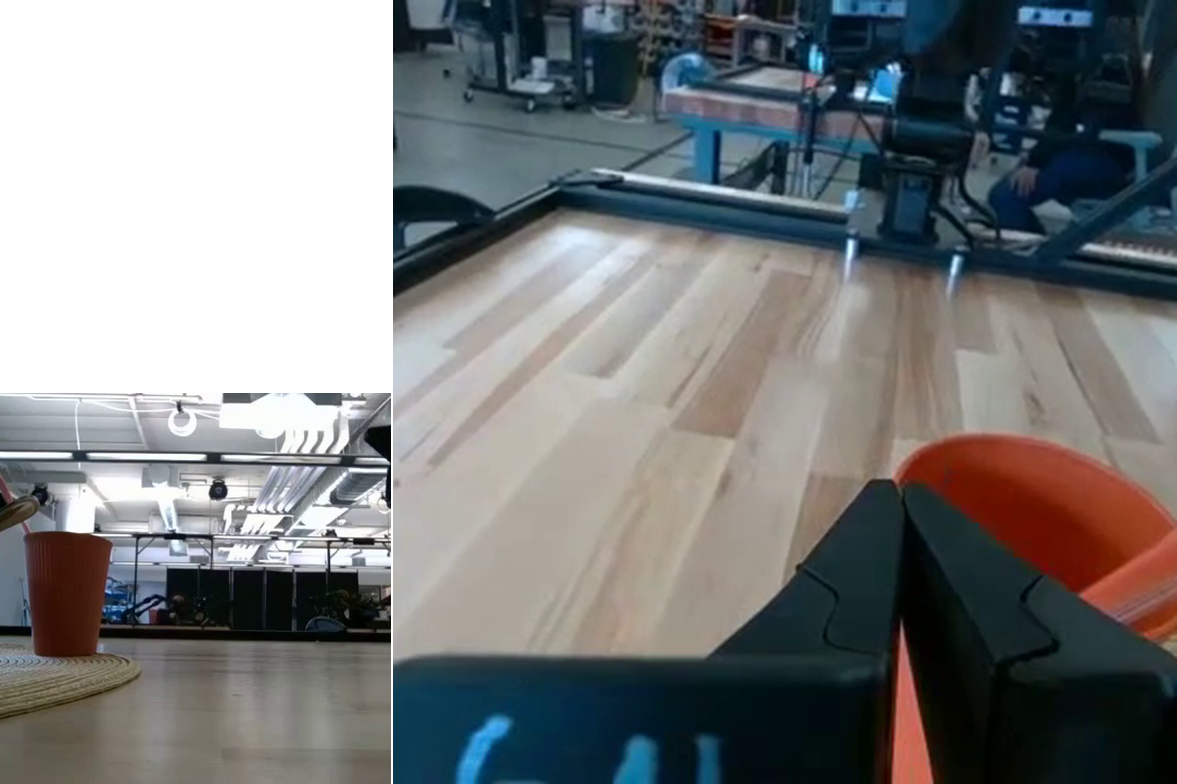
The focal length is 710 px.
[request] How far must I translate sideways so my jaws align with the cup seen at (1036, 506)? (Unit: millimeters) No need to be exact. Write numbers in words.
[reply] Fifty-three millimetres right.
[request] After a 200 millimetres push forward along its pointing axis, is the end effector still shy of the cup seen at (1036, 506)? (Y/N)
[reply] N.
